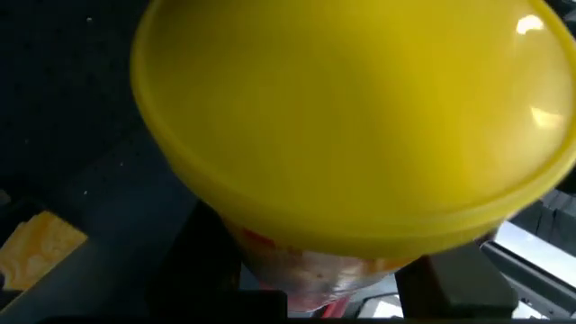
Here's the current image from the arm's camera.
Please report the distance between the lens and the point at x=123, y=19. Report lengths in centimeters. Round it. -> 27
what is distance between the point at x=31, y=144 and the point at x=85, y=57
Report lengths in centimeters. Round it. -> 9
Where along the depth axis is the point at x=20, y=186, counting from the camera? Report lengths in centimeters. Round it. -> 27
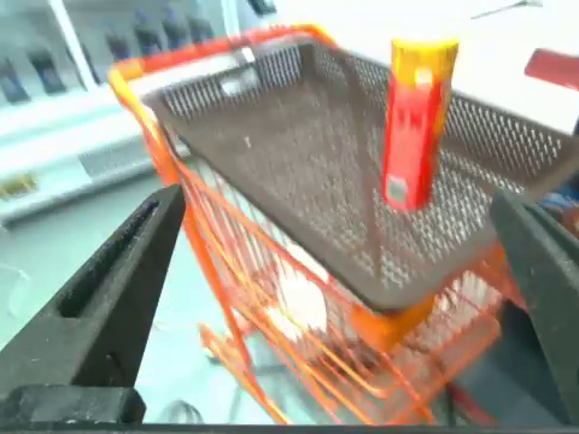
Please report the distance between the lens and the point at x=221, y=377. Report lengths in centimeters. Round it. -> 107
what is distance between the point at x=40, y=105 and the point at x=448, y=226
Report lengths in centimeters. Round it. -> 148
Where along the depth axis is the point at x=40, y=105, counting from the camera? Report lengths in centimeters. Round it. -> 141
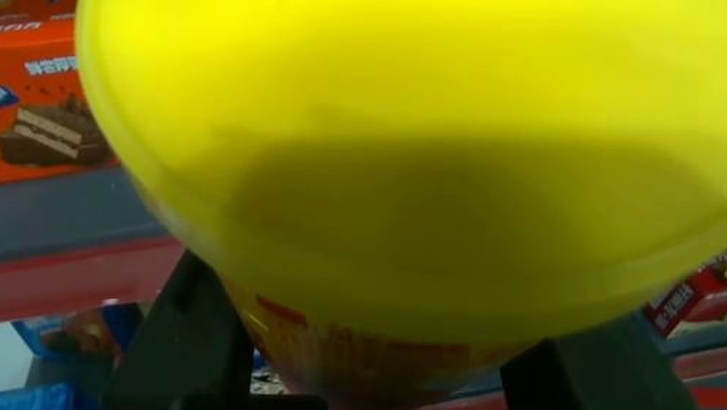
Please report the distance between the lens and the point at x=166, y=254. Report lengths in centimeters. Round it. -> 28
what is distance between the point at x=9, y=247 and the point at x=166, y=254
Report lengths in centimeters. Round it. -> 10
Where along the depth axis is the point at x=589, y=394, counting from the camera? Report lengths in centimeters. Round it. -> 8
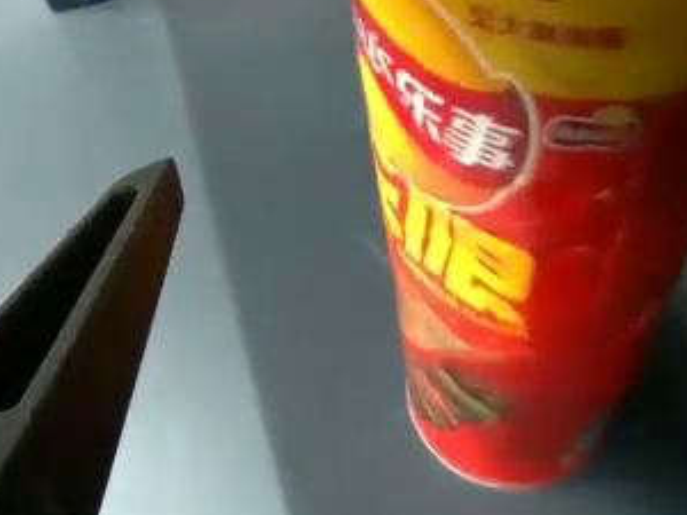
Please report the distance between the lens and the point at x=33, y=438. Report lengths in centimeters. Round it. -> 8
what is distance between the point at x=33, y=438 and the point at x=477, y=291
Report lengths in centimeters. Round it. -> 7
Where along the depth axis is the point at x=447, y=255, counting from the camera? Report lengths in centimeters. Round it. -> 12
